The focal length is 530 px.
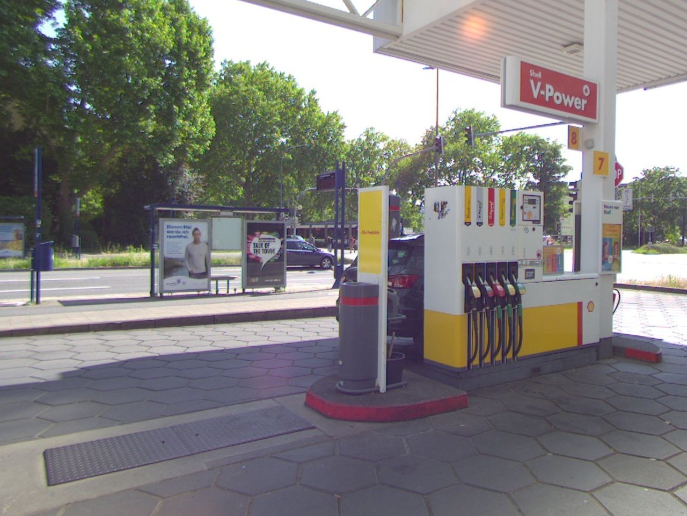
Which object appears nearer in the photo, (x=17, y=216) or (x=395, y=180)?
(x=17, y=216)

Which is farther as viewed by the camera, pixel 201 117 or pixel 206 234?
pixel 201 117

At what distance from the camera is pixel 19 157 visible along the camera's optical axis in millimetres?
41387

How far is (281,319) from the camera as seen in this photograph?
32.3 ft

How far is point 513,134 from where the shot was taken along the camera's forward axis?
226 feet

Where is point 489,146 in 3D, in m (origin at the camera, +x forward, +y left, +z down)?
(69.20, -19.40, -14.26)

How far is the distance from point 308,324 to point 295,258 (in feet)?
55.1

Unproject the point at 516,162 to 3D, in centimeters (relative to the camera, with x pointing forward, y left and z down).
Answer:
(6799, -2267, -1208)

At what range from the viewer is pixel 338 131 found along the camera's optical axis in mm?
61242

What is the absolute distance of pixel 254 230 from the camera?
595 inches

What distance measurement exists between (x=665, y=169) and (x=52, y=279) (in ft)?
273

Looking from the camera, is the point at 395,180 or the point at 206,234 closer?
the point at 206,234

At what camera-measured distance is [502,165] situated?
70.1 metres

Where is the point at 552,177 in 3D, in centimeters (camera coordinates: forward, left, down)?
(6731, -2708, -1003)

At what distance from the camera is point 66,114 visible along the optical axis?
32.9 metres

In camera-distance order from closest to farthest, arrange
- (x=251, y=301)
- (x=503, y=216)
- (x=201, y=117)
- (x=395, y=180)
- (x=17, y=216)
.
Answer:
(x=503, y=216) → (x=251, y=301) → (x=17, y=216) → (x=201, y=117) → (x=395, y=180)

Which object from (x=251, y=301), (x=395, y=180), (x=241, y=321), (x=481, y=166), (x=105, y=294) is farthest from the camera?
(x=395, y=180)

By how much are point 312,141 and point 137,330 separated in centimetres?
4925

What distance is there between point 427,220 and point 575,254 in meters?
2.52

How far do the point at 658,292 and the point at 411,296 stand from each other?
10474mm

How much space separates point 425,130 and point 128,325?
68.8 m

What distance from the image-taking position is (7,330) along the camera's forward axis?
797 cm

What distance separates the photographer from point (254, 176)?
60.0 m
